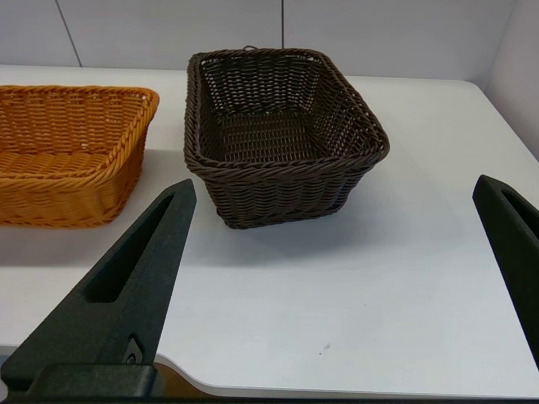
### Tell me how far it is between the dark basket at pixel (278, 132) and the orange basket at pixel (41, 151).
31.8cm

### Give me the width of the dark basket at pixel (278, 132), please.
Somewhere near 19.8cm.

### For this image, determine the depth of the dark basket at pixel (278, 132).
That's 53.8cm.

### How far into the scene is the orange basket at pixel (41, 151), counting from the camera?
Approximately 47.7cm.

